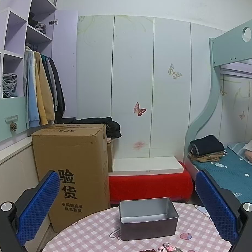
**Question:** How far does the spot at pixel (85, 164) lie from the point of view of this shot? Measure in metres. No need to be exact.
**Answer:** It's roughly 1.0 m from the lens.

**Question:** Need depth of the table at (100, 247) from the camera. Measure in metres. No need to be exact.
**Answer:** Close to 0.3 m.

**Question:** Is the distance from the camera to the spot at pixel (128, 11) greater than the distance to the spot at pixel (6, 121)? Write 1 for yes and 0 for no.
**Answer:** 1

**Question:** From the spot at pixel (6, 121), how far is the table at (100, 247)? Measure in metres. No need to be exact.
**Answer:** Looks like 0.9 m.

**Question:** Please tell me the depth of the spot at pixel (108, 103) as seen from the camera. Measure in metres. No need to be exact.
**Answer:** Depth: 1.6 m.

